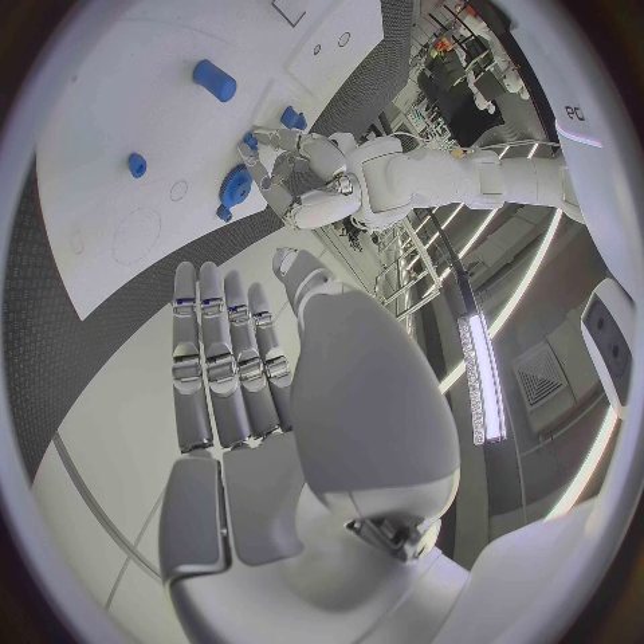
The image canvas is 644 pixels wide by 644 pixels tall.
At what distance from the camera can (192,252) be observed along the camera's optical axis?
276mm

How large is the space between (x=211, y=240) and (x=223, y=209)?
8.2cm

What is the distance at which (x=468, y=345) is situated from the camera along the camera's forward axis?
49.6 cm

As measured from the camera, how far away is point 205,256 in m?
0.332

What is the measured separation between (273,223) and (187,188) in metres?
0.403

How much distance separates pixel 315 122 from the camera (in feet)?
0.914

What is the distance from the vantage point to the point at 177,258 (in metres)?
0.245

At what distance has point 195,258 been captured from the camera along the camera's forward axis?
295 mm

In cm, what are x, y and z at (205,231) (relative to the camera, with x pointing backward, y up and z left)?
(-26.8, 12.6, 19.1)

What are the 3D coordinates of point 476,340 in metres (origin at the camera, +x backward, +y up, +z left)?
(-0.465, -0.049, -0.539)

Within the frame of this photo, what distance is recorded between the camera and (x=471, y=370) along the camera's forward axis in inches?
18.16

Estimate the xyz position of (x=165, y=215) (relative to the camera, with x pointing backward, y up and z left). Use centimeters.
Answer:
(-16.4, 10.5, 18.5)

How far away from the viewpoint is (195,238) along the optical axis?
252 millimetres

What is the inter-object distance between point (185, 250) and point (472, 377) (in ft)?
2.605

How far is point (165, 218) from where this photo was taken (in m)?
0.167
